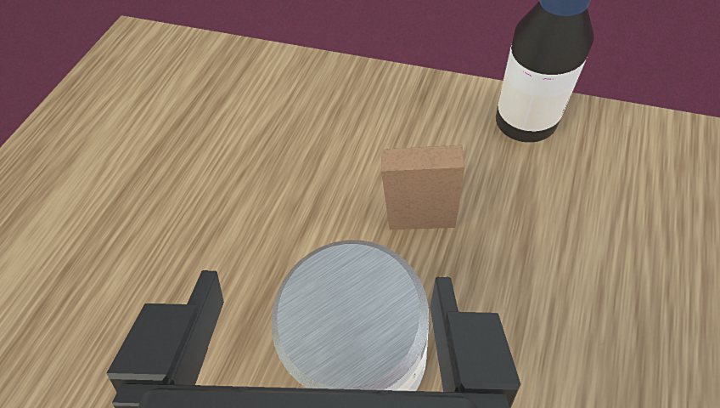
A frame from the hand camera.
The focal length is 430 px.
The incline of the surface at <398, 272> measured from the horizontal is 0°.
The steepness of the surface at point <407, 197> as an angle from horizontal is 90°.
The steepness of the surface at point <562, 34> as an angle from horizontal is 63°.
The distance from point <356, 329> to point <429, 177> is 0.116 m.
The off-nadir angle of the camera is 31°.
